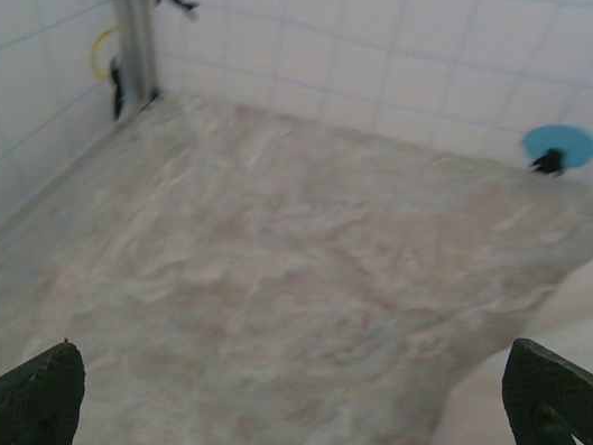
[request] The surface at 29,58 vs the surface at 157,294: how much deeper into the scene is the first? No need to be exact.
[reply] Approximately 76 millimetres
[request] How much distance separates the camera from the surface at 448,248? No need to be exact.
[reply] Approximately 438 millimetres
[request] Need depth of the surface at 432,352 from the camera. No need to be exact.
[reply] Approximately 350 millimetres
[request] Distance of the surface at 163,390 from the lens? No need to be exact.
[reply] Approximately 305 millimetres
